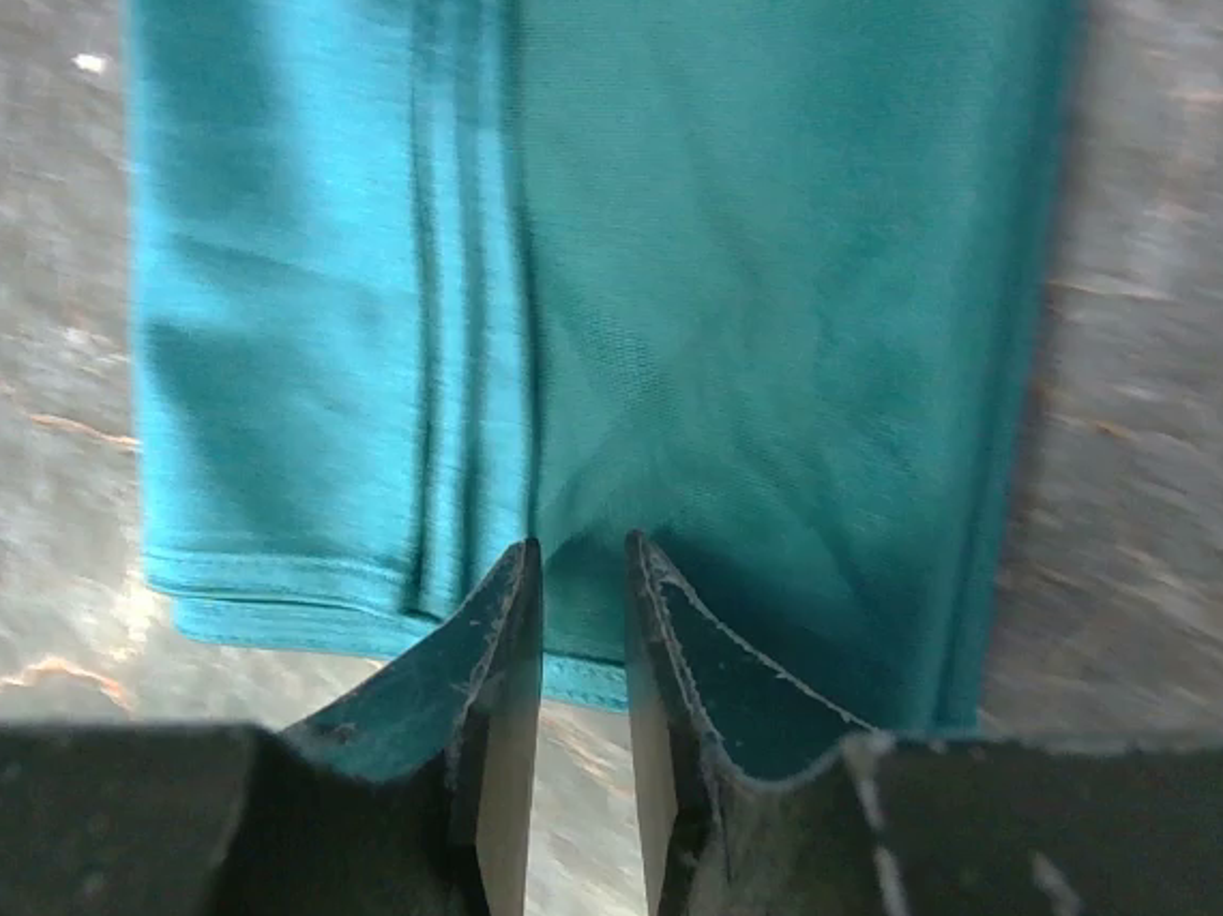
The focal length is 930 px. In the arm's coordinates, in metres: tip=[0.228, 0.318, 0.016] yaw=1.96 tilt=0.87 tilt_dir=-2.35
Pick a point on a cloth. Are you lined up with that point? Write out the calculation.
Cloth: at (588, 198)
Where the gripper would land if it went straight down: (600, 555)
Gap right in the image ≈ -0.002 m
Gap up in the image ≈ 0.058 m
Image right, in the arm's axes = (cos(yaw), sin(yaw)) = (cos(1.96), sin(1.96)) = (-0.379, 0.925)
Image up, in the arm's axes = (-sin(yaw), cos(yaw)) = (-0.925, -0.379)
Move = gap right × image right + gap up × image up = -0.002 × (-0.379, 0.925) + 0.058 × (-0.925, -0.379) = (-0.053, -0.024) m
Target = tip + move = (0.228, 0.318) + (-0.053, -0.024) = (0.175, 0.294) m
Distance to move = √((-0.053)² + (-0.024)²) = 0.058 m
Lined up (within 0.02 m)? 0.058 ≥ 0.02, so no
